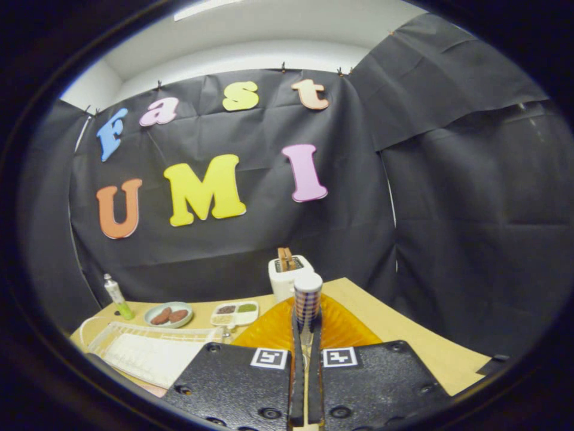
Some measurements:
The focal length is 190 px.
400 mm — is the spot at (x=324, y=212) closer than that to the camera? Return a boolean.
False
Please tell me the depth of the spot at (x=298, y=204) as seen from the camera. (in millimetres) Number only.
840
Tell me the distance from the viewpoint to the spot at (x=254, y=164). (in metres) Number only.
0.831
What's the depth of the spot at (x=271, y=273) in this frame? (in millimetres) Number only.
516
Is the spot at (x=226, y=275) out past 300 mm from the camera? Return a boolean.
True
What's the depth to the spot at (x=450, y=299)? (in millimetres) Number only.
496
